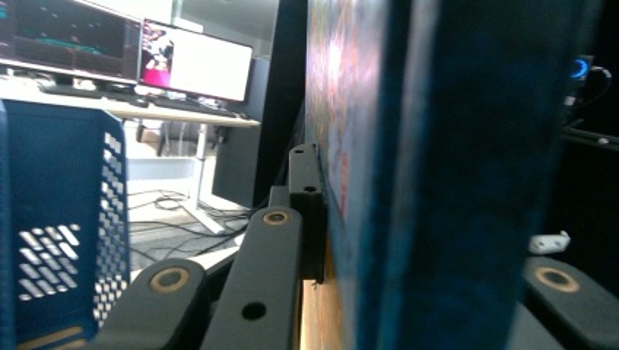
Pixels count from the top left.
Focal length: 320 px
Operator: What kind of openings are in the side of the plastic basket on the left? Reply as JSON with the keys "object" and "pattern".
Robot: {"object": "basket", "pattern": "rows of slanted slots"}
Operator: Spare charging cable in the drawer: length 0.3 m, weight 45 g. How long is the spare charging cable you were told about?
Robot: The spare charging cable is 0.3 m long.
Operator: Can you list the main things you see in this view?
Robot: I can see a blue book-like object up close, dark gripper parts, a blue plastic basket, a desk with monitors, and cables on the floor.
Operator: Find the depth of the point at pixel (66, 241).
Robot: The image puts the point at pixel (66, 241) at a depth of 35.7 centimeters.
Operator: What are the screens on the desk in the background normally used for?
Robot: Displaying a computer's output
